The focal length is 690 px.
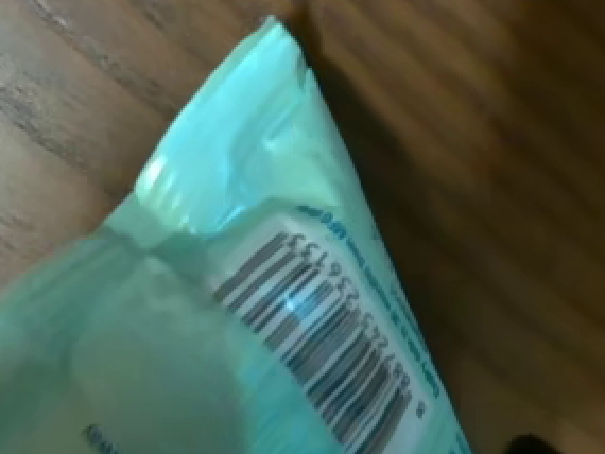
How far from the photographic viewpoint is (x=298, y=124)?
0.079 metres

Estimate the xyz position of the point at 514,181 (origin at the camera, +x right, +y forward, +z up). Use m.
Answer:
(0.029, 0.096, 0.006)

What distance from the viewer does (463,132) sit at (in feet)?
0.305

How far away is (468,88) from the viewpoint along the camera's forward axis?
0.298 ft

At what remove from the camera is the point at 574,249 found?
0.102m

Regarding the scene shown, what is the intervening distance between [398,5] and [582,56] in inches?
1.01

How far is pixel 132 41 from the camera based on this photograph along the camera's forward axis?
82mm

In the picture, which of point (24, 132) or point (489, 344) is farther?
point (489, 344)

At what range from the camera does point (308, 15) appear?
8.4cm

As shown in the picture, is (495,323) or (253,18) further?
(495,323)

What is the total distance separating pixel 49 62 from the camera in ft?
0.266

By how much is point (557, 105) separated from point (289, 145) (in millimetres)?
39

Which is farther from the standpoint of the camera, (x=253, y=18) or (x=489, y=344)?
(x=489, y=344)

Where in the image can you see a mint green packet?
(213, 395)

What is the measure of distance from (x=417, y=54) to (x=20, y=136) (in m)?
0.051

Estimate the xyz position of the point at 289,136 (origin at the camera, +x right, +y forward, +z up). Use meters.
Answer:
(-0.002, 0.079, 0.010)

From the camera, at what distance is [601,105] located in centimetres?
9.5

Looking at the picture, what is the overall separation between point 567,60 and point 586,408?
0.182ft
